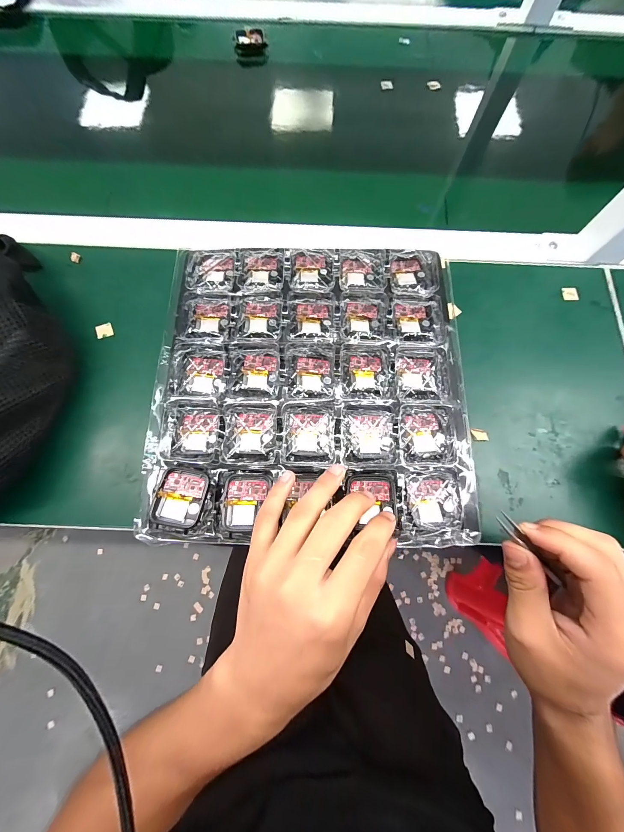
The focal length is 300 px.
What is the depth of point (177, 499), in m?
0.230
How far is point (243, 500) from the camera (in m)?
0.230
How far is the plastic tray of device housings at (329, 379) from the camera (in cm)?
27.0
